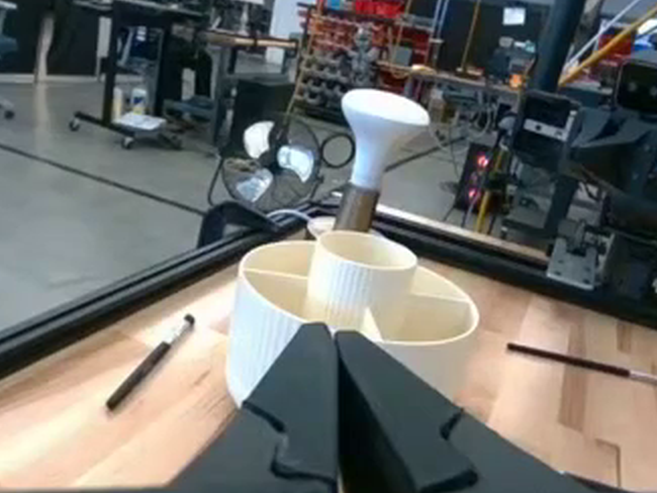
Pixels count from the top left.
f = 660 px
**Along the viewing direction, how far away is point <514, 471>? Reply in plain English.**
Judging by eye, point <514, 471> is 6 centimetres from the camera.

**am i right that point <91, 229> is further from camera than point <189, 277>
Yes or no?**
yes

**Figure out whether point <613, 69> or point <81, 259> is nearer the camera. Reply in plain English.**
Weighing point <81, 259> against point <613, 69> for camera distance, the nearer is point <613, 69>.

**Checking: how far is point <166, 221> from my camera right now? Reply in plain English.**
The distance between the lens and point <166, 221> is 249 centimetres.

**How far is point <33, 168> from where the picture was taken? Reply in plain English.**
Point <33, 168> sits 272 centimetres from the camera.

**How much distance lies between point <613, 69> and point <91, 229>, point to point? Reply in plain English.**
A string stretched from point <613, 69> to point <91, 229> would measure 207 centimetres.

